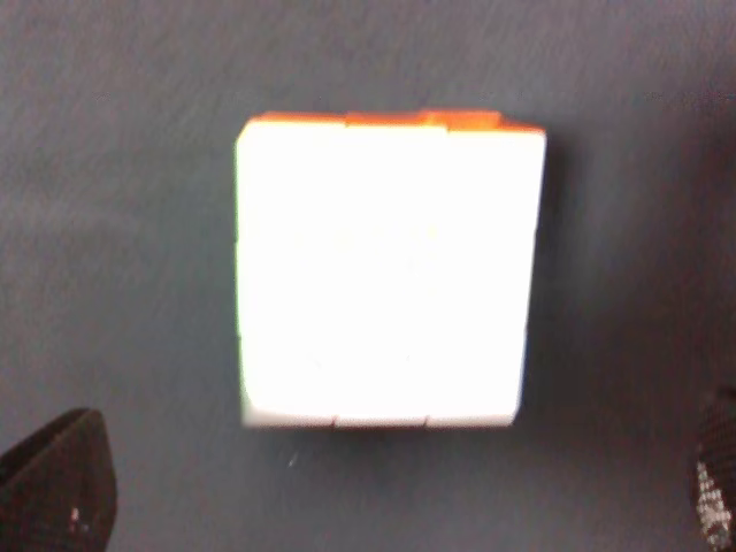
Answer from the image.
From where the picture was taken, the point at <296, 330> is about 13.7 centimetres away.
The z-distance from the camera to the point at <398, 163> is 13.1 centimetres.
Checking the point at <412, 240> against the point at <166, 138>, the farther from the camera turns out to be the point at <166, 138>.
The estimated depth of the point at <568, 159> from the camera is 18.9 centimetres.
